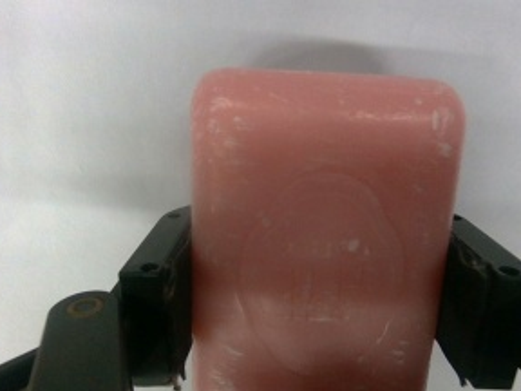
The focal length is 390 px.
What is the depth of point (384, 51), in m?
0.100
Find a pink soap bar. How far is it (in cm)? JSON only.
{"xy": [326, 149], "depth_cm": 6.2}
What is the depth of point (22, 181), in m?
0.107
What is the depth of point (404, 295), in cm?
6.9
